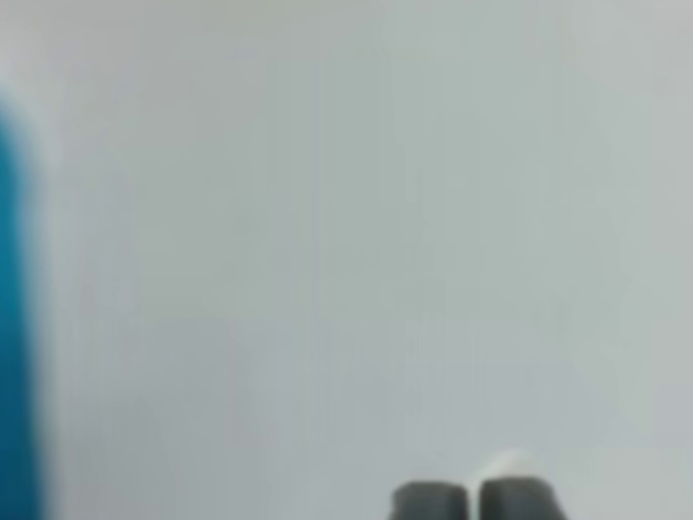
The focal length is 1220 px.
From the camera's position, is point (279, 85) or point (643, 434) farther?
point (643, 434)

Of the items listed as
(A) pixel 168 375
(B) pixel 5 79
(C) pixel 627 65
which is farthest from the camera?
(C) pixel 627 65

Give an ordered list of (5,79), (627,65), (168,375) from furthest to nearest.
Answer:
(627,65) → (168,375) → (5,79)

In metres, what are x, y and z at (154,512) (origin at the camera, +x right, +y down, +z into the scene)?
(-0.032, 0.042, 0.207)

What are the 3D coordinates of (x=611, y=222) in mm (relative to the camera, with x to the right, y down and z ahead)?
(69, -10, 317)

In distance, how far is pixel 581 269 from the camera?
30.9 centimetres

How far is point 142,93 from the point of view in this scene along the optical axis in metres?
0.184

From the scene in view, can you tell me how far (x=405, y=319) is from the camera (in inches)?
9.95

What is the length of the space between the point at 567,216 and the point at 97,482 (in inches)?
5.73

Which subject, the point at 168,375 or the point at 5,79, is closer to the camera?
the point at 5,79

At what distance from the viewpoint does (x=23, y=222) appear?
17.3cm

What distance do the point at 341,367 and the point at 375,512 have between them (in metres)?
0.039

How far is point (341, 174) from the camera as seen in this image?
0.740 feet

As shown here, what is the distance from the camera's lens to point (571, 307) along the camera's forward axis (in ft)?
1.018

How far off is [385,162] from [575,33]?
0.236 feet

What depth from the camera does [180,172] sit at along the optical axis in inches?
7.63

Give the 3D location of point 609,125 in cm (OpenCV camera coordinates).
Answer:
(6.5, -3.3, 30.3)

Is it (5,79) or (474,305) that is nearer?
(5,79)

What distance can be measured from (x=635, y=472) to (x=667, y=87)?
4.66 inches

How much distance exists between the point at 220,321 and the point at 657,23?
0.160 m

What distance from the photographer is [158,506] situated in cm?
20.7

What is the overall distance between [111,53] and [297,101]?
0.042 meters

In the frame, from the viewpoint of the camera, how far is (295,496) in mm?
236
